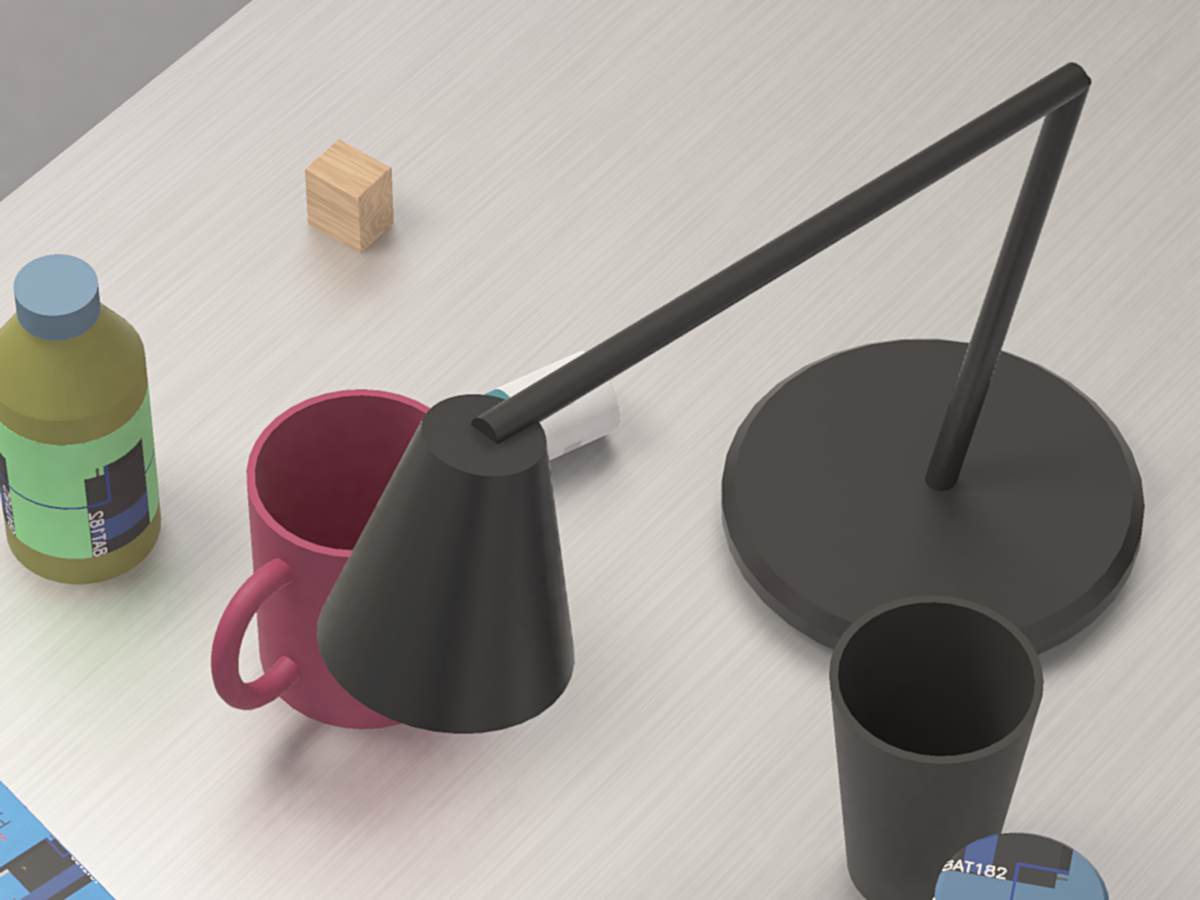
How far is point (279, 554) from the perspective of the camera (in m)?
1.64

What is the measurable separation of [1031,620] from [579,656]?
0.544 feet

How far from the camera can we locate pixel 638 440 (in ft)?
5.87

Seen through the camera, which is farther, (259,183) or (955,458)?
(259,183)

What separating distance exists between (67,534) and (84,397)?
70 millimetres

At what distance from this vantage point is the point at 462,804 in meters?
1.67

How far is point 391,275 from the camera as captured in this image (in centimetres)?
184.6

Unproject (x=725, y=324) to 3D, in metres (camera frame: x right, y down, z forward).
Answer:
(0.049, -0.049, 1.830)

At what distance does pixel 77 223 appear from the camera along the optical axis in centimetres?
186.3

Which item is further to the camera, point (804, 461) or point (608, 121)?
point (608, 121)

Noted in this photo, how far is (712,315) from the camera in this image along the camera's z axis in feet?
5.04

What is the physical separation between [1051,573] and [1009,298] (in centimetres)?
10.5

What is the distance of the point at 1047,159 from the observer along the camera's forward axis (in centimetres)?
166.6

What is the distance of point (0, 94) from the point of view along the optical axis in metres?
2.18

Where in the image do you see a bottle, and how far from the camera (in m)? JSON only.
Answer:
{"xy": [74, 429], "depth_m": 1.676}

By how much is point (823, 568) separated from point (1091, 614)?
0.10m

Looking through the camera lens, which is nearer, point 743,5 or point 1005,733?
point 1005,733

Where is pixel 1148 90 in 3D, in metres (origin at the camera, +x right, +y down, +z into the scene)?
(0.225, -0.147, 1.918)

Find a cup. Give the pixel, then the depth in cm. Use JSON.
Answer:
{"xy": [930, 707], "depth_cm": 163.8}
